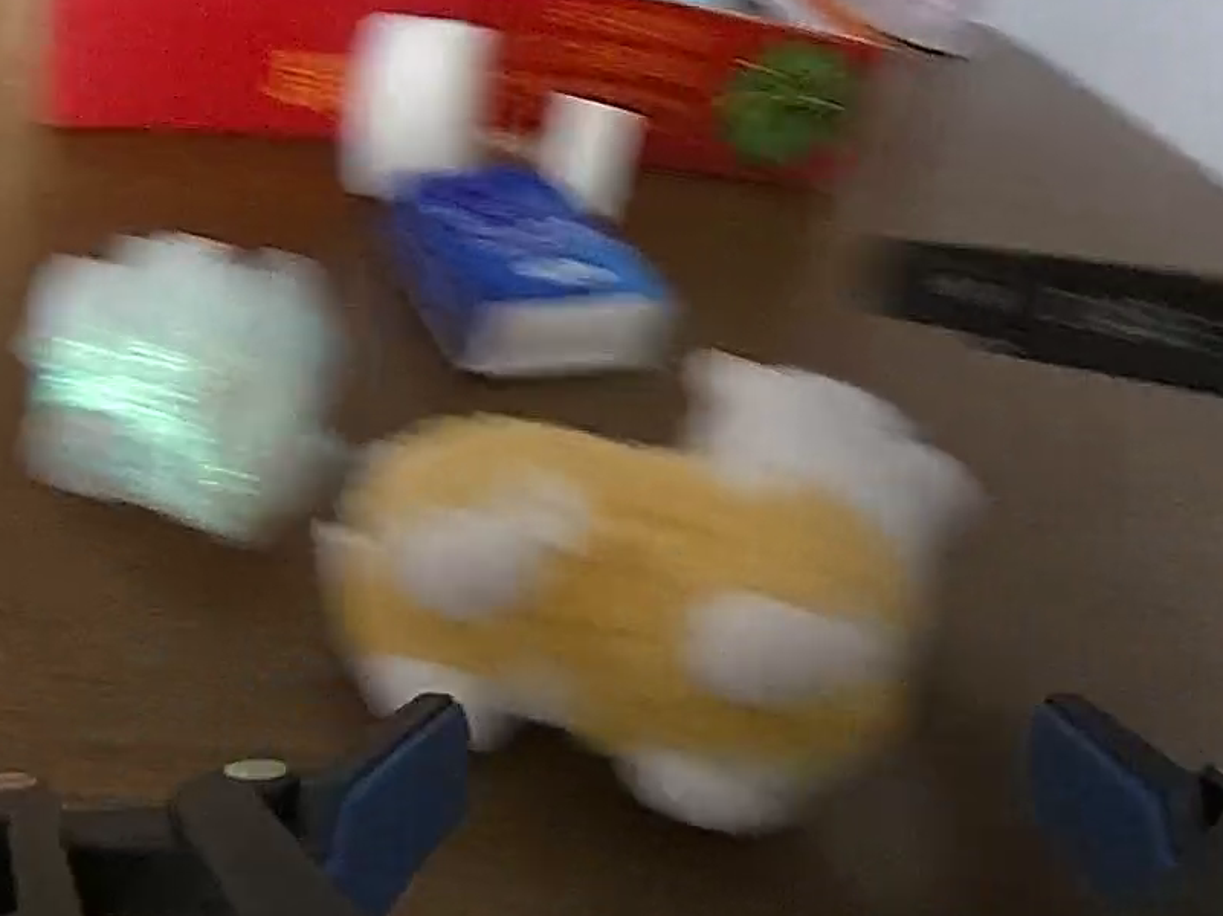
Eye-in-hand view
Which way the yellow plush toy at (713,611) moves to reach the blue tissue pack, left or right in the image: left.
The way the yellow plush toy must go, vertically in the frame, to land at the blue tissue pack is up.
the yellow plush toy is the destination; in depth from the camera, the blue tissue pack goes closer
